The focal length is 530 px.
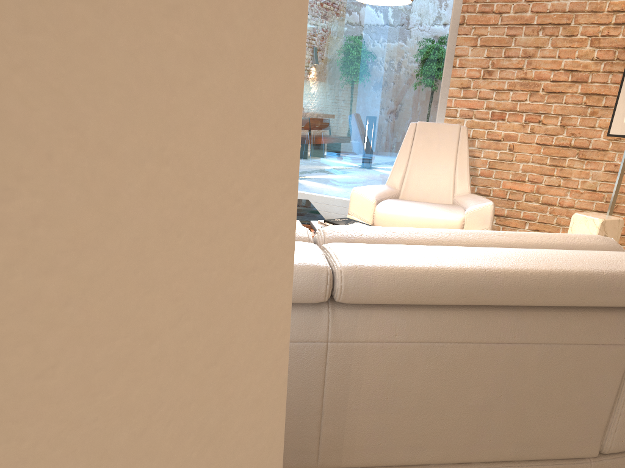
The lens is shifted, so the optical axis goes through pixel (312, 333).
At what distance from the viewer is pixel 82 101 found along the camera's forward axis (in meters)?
0.39

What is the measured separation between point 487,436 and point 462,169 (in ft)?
10.6

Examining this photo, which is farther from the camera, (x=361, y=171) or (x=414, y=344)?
(x=361, y=171)

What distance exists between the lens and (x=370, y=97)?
15.8 ft

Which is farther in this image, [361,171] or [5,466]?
[361,171]

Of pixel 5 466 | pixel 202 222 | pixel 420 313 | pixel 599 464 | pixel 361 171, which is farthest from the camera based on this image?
pixel 361 171

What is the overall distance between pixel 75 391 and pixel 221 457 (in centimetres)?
27

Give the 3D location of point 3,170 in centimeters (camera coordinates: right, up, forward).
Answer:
(-21, 11, 36)

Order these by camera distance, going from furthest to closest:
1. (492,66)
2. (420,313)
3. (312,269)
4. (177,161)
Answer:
1. (492,66)
2. (420,313)
3. (312,269)
4. (177,161)

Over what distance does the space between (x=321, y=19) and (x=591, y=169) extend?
2.72 m

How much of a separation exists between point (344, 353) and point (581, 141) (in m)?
3.71

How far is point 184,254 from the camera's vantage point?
0.53 meters

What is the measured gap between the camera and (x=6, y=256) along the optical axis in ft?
1.23

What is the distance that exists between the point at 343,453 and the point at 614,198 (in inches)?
120

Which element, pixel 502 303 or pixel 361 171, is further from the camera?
pixel 361 171

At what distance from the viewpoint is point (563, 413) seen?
1.38 meters

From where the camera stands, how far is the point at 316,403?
1251 millimetres

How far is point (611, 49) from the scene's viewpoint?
373 cm

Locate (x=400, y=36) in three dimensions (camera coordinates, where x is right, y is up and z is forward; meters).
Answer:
(0.75, 2.52, 4.52)

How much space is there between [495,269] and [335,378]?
438mm

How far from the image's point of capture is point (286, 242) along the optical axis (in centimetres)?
68

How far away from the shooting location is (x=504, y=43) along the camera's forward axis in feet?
13.3

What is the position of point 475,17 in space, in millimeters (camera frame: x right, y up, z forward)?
(1260, 2435, 4107)
